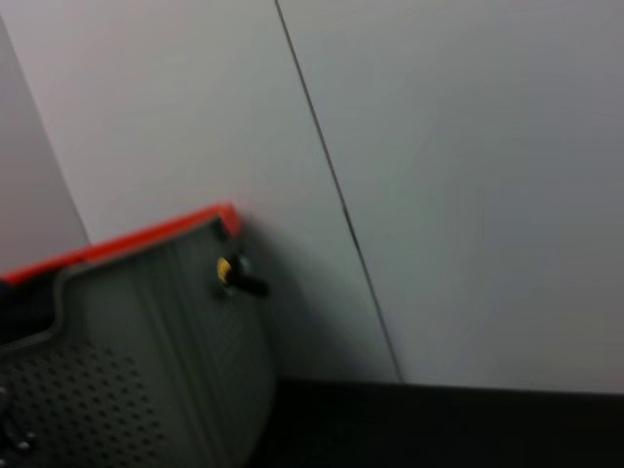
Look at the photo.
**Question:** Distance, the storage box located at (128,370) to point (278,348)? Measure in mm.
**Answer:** 235 mm.

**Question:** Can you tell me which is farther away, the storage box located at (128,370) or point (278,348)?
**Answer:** Point (278,348).

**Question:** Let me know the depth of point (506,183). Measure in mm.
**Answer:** 505 mm.

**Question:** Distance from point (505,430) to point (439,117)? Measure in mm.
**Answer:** 294 mm.

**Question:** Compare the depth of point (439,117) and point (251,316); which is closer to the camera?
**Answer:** Point (439,117).

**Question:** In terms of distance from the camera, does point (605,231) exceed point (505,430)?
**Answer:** No.

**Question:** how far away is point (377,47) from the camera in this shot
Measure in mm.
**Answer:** 520 mm.

